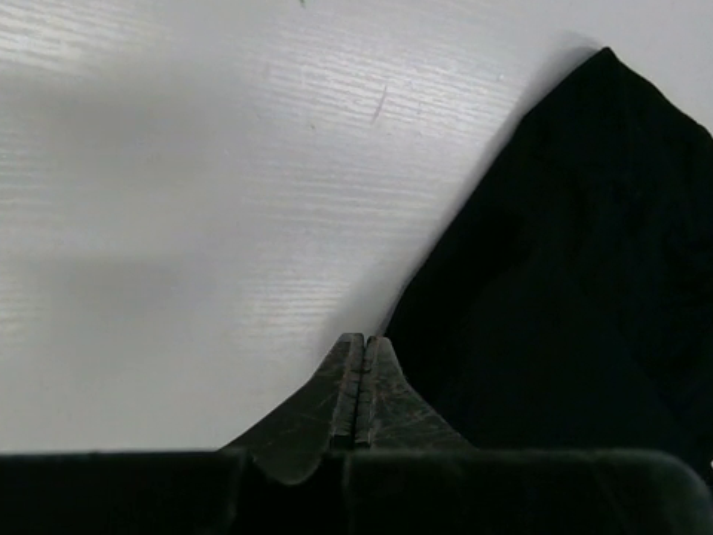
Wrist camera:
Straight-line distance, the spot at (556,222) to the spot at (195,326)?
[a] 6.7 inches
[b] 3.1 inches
[a] 6.7 inches
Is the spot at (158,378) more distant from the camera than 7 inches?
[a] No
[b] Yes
[b] Yes
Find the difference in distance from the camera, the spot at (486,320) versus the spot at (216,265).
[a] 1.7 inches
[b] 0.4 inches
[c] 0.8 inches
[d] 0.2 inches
[a] 1.7 inches
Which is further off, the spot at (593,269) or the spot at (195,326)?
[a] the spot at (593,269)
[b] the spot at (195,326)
[a] the spot at (593,269)
